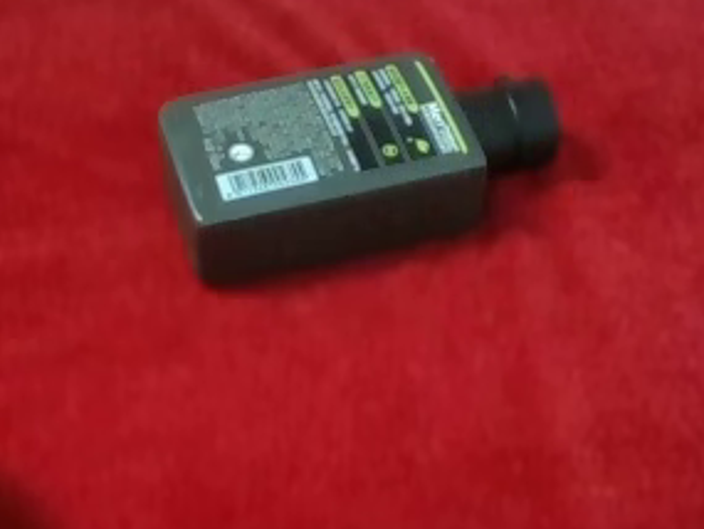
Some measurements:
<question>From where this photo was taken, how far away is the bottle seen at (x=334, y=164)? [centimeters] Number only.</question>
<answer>49.9</answer>
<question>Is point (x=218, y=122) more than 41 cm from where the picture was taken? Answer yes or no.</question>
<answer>yes</answer>
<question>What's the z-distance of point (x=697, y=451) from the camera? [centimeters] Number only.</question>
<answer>47.2</answer>
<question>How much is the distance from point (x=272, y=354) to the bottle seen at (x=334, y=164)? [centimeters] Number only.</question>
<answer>6.7</answer>
